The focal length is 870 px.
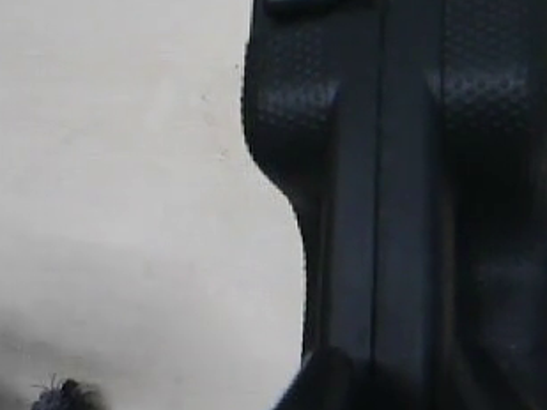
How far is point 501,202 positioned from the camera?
0.392 ft

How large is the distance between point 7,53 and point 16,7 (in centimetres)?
2.6

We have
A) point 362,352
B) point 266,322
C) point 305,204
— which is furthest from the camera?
point 266,322

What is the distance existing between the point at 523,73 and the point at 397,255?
28mm

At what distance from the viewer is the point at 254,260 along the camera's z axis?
1.224 feet

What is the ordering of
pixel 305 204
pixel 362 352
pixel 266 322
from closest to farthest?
pixel 362 352
pixel 305 204
pixel 266 322

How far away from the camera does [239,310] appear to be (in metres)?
0.370

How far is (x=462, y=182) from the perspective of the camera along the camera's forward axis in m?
0.116

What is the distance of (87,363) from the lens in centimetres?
39.4

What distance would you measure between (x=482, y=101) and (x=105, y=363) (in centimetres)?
30.9

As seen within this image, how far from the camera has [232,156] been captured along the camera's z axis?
15.44 inches

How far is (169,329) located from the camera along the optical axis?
0.381 m

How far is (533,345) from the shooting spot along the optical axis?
13.4 cm

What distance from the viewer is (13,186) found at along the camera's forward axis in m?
0.439

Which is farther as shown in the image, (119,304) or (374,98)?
(119,304)

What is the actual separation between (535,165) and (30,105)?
1.221ft

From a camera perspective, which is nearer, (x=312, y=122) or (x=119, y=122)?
(x=312, y=122)

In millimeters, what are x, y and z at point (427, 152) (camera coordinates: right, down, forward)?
(19, -7, 109)

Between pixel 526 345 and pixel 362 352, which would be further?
pixel 526 345

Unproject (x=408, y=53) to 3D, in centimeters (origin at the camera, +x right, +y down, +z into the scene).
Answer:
(1.8, -2.0, 11.3)

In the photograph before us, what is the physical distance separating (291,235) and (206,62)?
0.098 m

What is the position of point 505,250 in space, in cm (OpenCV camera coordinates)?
(3.5, 0.7, 12.9)

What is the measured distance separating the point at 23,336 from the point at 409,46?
335 millimetres
